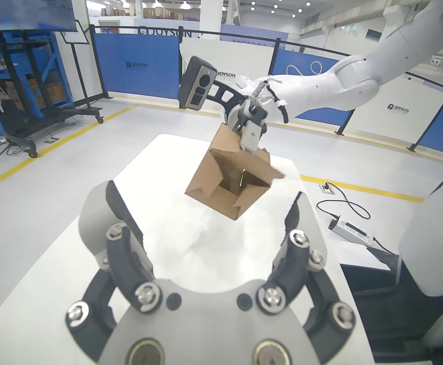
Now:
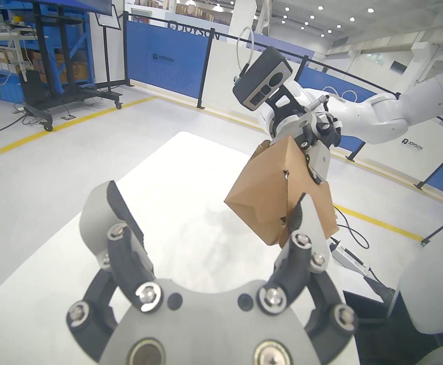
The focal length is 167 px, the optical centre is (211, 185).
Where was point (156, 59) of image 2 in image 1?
[130, 66]
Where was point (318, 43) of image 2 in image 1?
[290, 24]
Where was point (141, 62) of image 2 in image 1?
[116, 73]
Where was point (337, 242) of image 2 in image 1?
[337, 217]
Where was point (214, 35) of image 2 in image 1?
[184, 33]
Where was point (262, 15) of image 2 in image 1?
[231, 5]
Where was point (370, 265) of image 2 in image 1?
[373, 234]
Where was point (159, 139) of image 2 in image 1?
[145, 146]
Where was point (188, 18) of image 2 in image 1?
[157, 21]
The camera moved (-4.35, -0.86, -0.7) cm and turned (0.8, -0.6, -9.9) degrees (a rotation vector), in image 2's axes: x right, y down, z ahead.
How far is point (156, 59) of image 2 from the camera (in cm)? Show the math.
Match in image 1: (130, 66)
Lens distortion: too large to triangulate
Depth by eye ≈ 283.7 cm
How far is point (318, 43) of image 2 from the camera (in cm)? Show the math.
Match in image 1: (290, 24)
Lens distortion: too large to triangulate
Depth by eye ≈ 462.5 cm
